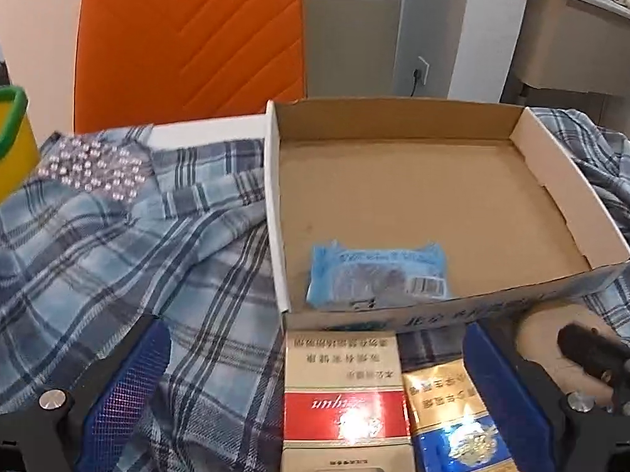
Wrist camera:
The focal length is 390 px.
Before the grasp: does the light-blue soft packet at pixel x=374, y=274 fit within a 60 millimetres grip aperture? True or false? True
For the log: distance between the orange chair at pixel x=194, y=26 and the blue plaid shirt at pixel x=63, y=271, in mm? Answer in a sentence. It's about 418 millimetres.
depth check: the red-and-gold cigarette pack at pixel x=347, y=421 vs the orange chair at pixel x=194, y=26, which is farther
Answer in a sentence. The orange chair is the more distant one.
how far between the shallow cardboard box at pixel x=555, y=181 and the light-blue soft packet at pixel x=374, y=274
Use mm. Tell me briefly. ~203 millimetres
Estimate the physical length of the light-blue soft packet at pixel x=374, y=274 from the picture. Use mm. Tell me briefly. Roughly 75 millimetres.
